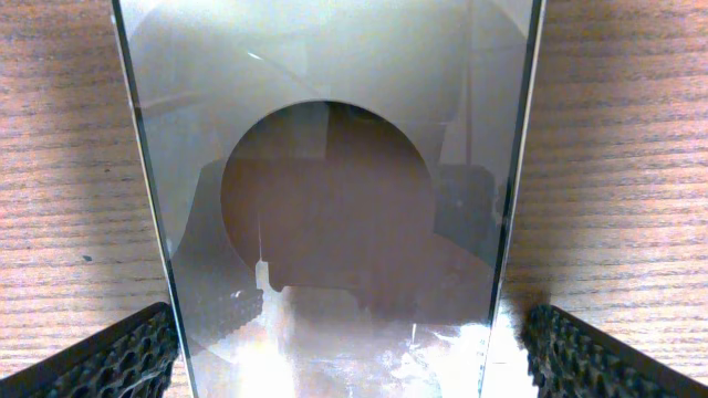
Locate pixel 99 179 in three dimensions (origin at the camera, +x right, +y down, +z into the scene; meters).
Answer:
(-0.062, -0.005, 0.086)

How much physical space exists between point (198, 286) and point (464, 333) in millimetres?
71

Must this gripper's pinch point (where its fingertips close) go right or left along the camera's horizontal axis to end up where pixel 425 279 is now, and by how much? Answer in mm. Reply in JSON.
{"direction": "right", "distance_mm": 18}

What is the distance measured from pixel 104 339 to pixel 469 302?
83 millimetres

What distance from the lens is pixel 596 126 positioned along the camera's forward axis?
0.258 ft

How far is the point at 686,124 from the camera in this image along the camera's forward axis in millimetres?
78

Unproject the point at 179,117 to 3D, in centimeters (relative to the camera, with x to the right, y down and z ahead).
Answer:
(-3.9, -1.8, 7.9)

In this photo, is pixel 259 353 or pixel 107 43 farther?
pixel 259 353

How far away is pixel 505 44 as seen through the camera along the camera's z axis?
7.3 cm

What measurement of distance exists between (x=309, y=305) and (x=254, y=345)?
20mm

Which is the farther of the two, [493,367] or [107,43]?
[493,367]

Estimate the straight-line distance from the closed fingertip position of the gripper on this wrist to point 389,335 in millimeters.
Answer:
10

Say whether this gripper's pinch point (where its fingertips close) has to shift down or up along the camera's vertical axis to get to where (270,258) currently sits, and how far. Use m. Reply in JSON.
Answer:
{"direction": "up", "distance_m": 0.019}

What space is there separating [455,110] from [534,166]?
23mm

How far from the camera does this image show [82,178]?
0.09m

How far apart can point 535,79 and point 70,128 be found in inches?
4.11

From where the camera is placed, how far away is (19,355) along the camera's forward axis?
0.341 feet

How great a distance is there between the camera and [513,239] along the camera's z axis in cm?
8.8

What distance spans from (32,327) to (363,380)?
0.10 m

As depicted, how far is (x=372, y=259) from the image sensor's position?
0.291ft

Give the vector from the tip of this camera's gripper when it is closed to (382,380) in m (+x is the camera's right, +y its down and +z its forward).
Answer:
(0.008, 0.017, 0.005)

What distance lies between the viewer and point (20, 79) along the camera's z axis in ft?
0.26

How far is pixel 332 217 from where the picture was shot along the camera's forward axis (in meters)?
0.09

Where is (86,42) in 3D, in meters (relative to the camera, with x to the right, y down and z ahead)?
(-0.057, -0.033, 0.075)

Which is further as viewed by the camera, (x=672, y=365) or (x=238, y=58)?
(x=672, y=365)
